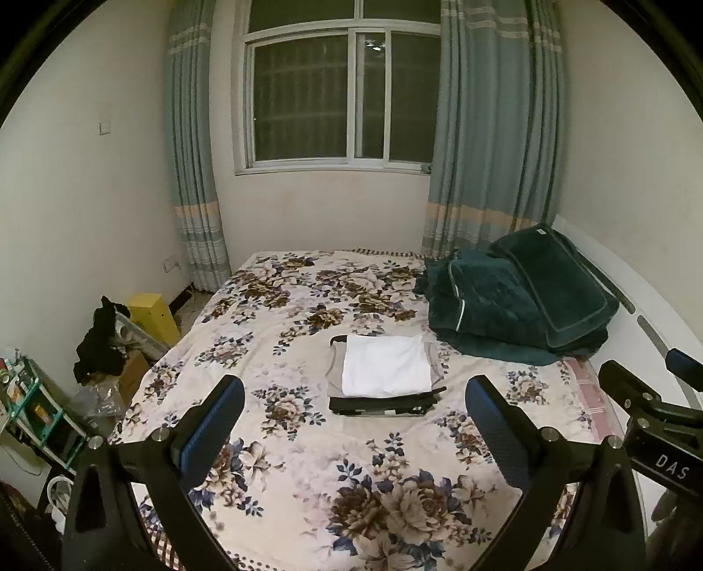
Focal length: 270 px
### From the camera, how far is the spot at pixel (400, 246) (metres)? Just the number.
1.74

### What's the distance to the yellow box near (154, 314) from the camera position (metres)? Just the number.
1.35

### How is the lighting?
The room is dimly lit, with darker areas toward the lower corners.

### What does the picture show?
A bedroom seen past two black gripper fingers, with folded clothes and dark green bedding on a flower-patterned bed beneath a curtained window.

### Does the floral sheet near (307, 461) sit beyond the 0.3 meters mark from the camera?
Yes

### Find which of the spot at pixel (541, 412) and the spot at pixel (211, 164) lies farther from the camera.
spot at pixel (211, 164)

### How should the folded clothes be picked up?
Support the stack from underneath and keep it level.

